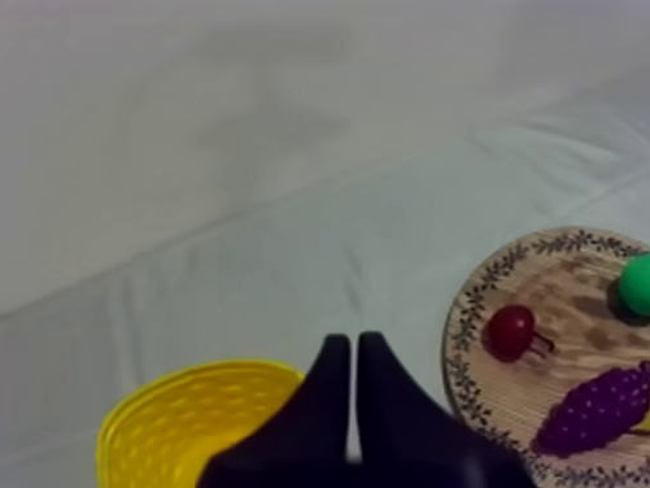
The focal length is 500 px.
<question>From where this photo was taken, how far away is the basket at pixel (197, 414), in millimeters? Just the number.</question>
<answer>450</answer>
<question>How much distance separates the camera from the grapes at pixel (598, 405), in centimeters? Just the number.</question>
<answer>38.0</answer>
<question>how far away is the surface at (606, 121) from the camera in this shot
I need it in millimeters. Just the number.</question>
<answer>720</answer>
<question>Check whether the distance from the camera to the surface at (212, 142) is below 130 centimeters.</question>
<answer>yes</answer>
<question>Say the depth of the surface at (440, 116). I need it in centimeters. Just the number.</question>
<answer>70.5</answer>
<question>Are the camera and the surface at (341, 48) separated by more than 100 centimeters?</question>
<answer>no</answer>
